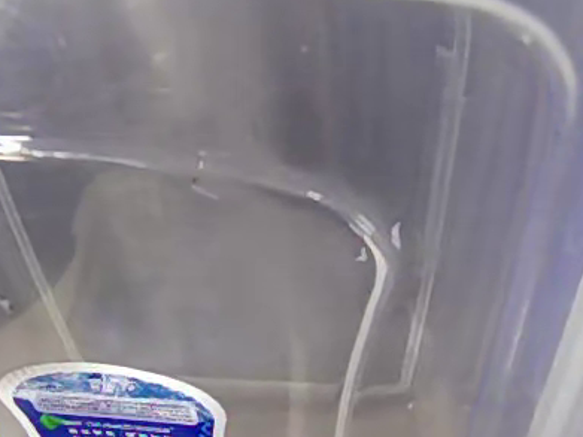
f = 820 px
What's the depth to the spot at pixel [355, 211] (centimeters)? I'd estimate 13.8cm.
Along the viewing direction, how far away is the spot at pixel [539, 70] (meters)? Estimated at 0.120m.
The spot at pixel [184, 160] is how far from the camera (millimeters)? I'd say 133mm.
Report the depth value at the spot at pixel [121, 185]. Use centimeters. Close to 13.7cm.
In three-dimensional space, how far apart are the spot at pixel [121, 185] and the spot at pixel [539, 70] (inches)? That's roughly 2.7in.
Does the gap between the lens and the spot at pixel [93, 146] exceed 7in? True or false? False.
